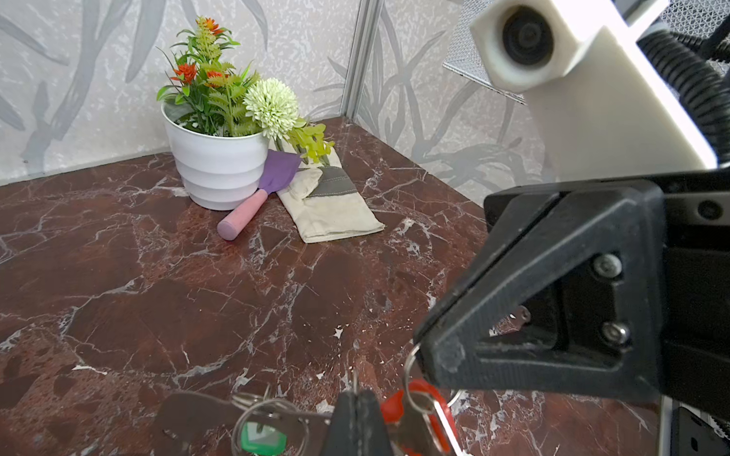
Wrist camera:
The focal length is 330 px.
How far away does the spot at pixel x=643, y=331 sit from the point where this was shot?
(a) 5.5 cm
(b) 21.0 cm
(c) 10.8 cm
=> c
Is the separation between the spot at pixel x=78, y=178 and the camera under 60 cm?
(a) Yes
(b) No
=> a
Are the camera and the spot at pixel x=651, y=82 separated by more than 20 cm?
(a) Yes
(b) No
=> b
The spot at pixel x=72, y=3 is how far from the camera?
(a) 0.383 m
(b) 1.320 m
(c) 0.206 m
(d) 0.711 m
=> a
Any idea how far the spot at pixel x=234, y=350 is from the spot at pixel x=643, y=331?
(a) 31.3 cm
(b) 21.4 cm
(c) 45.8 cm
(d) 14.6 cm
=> a
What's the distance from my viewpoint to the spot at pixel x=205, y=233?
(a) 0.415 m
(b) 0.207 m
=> a
